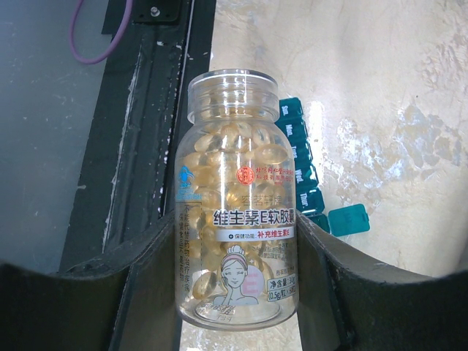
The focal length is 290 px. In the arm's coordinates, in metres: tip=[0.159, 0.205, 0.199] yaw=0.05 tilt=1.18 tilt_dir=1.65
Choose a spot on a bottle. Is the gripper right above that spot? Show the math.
Bottle: at (236, 246)
Going straight down, the gripper lands at: (237, 214)
Error right in the picture ≈ 0.005 m
Error up in the picture ≈ -0.020 m
Picture right, in the arm's axes = (cos(yaw), sin(yaw)) = (cos(0.05), sin(0.05)) = (0.999, 0.050)
Picture up, in the arm's axes = (-sin(yaw), cos(yaw)) = (-0.050, 0.999)
Move = error right · picture right + error up · picture up = 0.005 · (0.999, 0.050) + (-0.020) · (-0.050, 0.999) = (0.006, -0.020) m
Goal = tip + move = (0.159, 0.205) + (0.006, -0.020) = (0.165, 0.185) m
Distance to move = √(0.006² + (-0.020)²) = 0.021 m
Lined up (within 0.02 m)? 0.021 ≥ 0.02, so no
